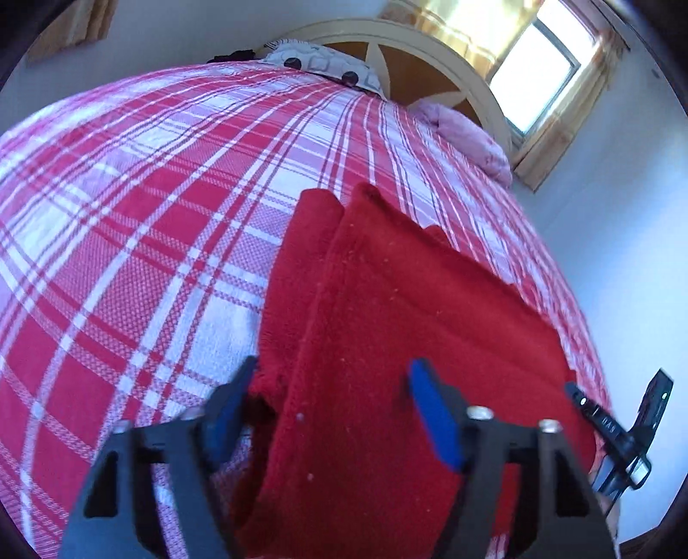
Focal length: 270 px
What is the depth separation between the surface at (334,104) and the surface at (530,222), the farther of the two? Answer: ~36.7 cm
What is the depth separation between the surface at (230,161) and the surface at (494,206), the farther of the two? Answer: ~39.5 cm
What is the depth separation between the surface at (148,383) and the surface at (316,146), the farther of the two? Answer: ~20.3 cm
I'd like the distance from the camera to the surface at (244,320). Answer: ~12.8 cm
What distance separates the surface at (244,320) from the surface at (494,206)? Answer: ~72.1 cm
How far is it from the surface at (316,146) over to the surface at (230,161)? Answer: ~12.6 cm
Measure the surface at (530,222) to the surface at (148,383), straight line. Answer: ~131.0 cm
